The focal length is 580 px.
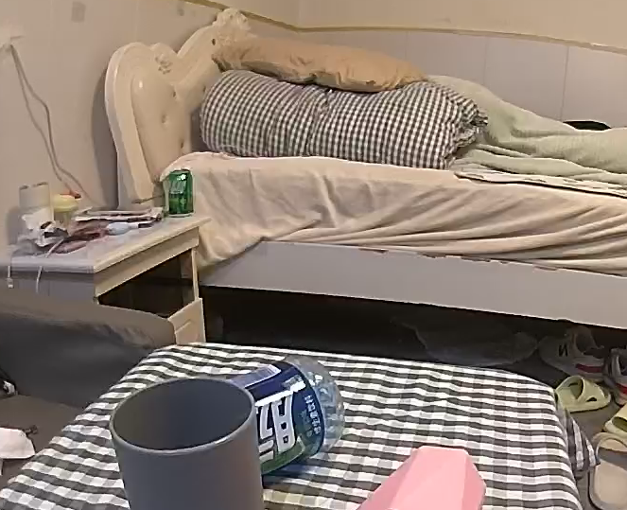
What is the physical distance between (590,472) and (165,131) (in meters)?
1.501

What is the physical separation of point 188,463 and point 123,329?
67.3 cm

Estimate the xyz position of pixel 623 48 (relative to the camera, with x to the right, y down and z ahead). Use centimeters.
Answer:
(145.8, -112.2, 251.3)

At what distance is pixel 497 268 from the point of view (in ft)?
4.569

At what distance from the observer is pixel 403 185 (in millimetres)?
1468

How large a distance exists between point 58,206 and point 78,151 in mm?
252

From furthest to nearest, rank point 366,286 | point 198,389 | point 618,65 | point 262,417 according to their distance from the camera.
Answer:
point 618,65 > point 366,286 > point 262,417 > point 198,389

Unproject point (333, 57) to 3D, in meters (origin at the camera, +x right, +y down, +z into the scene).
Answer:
(0.042, -0.656, 1.856)

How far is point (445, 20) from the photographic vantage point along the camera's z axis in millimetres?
2770

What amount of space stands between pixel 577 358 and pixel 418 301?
0.525 metres

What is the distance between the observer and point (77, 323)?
884mm

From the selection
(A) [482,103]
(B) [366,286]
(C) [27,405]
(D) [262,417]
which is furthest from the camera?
(A) [482,103]

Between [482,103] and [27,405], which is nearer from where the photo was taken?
[27,405]

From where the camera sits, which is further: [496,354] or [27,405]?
[496,354]

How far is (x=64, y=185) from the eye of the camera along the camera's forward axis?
1527 mm

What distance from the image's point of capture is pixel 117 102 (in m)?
1.573

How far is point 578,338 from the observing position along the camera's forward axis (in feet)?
5.172

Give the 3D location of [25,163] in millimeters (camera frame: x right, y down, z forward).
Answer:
(-743, -270, 1366)

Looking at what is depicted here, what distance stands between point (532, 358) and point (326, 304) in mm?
722

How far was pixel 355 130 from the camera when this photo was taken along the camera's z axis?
5.398ft

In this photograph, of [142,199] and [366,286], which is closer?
[366,286]

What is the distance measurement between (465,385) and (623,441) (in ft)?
3.174

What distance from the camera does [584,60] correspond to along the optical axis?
2579mm
